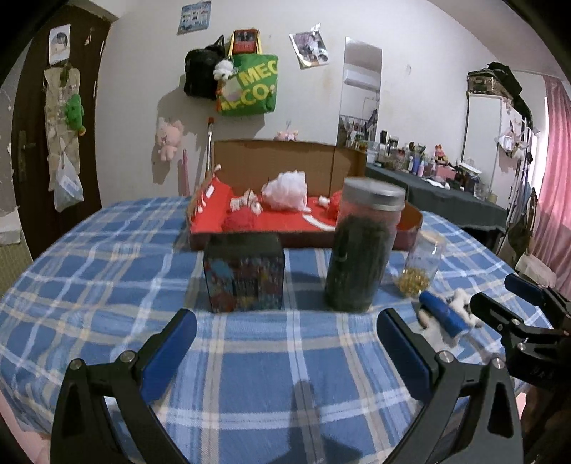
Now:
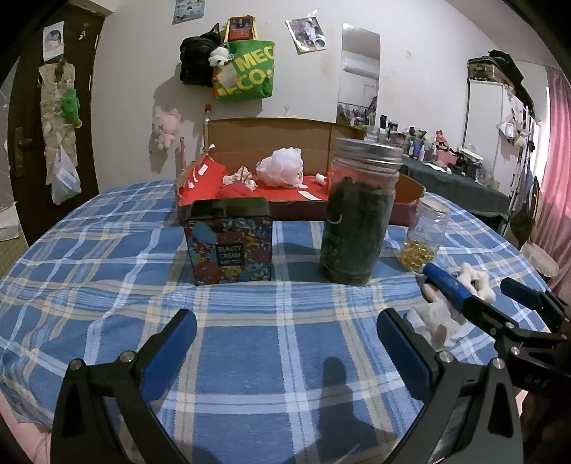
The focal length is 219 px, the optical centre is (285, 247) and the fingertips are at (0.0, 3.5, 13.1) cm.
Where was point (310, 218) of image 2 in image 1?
[315, 246]
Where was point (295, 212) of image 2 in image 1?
[302, 241]
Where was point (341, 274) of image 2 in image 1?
[344, 303]
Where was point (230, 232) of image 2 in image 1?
[246, 269]
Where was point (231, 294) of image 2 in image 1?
[246, 322]
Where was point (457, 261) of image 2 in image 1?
[451, 285]
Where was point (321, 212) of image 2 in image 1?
[326, 241]
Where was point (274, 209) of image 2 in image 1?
[282, 239]
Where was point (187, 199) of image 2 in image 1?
[197, 225]
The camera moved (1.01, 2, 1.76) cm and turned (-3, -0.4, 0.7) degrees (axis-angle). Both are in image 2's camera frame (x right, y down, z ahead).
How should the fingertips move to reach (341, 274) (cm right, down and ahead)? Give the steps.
Match in image 1: (344, 303)
Lens distortion: too large to triangulate
Depth ~ 19.3 cm
Right of the camera = (x - centre x) * depth / focal length = (341 - 285) * 19.3 / 219 = 4.9 cm
Down from the camera = (y - centre y) * depth / focal length = (274 - 247) * 19.3 / 219 = 2.4 cm
Offset = (right, down, depth) - fingertips = (4.9, 2.4, 19.3) - (0.0, 3.5, 13.1) = (4.9, -1.1, 6.2) cm
Between the fingers? no
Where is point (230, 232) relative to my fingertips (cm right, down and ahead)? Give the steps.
Match in image 1: (246, 269)
Lens distortion: small
Corrected for the turn = (246, 269) rotated by (3, 0.4, -0.7) degrees = (248, 258)
Shift in y = 258 - 232 = 26 px
Pixels from centre = 258 - 247 = 11 px
Depth = (focal length * move down - pixels from centre * move ahead) / shift = (219 * 2 - 11 * 1.76) / 26 = (438 - 19.36) / 26 = 418.64 / 26 = 16.1 cm
Right of the camera ~ -4.2 cm
Down from the camera ~ -1.1 cm
Offset = (right, down, depth) - fingertips = (-4.2, -1.1, 16.1) - (0.0, 3.5, 13.1) = (-4.2, -4.6, 3.0) cm
Between the fingers? no
